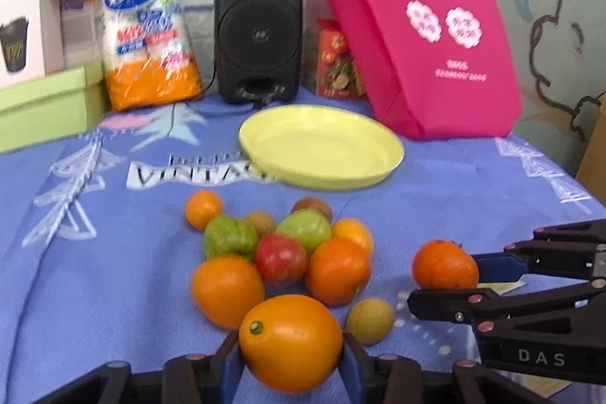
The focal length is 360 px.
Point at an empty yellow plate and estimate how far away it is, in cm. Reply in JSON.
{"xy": [321, 153], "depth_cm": 39.2}
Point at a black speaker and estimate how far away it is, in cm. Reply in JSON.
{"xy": [257, 30], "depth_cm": 43.3}
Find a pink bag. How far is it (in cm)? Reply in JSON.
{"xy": [418, 37], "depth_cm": 42.6}
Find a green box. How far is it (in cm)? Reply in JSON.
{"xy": [18, 116], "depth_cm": 36.7}
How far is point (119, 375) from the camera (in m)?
0.085
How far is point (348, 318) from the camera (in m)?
0.198
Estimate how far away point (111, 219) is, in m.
0.277
